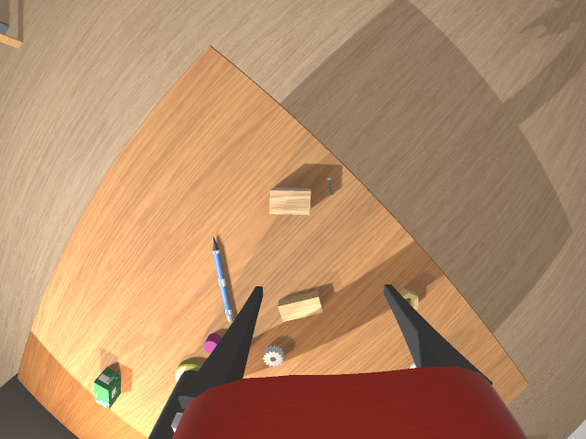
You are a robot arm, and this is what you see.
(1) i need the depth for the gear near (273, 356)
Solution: 46.6 centimeters
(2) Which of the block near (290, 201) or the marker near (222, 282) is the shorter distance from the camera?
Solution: The block
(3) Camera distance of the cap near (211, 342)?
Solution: 45.6 centimeters
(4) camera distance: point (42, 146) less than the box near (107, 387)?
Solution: No
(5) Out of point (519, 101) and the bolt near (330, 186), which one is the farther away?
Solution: Point (519, 101)
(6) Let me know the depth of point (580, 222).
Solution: 127.3 centimeters
